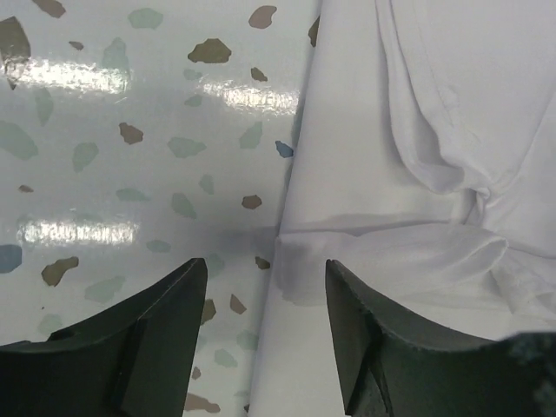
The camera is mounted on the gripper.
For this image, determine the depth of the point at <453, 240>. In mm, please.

179 mm

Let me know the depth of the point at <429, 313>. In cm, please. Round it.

22 cm

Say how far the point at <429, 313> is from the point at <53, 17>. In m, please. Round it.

0.26 m

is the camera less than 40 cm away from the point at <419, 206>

yes

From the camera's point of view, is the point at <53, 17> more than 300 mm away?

no

